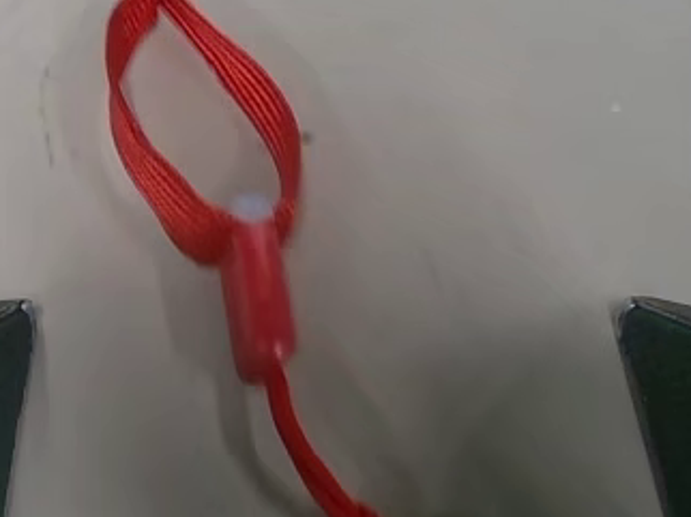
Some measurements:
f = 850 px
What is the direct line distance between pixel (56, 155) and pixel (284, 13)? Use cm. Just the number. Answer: 4.5
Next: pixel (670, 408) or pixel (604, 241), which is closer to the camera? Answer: pixel (670, 408)
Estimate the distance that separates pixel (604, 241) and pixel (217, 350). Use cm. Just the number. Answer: 5.3
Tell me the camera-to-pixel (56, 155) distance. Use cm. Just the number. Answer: 11.8
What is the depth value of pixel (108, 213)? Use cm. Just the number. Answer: 11.2
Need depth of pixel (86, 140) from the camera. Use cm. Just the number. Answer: 11.9
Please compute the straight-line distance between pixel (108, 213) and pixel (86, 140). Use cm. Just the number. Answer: 1.4
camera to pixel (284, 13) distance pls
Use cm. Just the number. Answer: 13.8
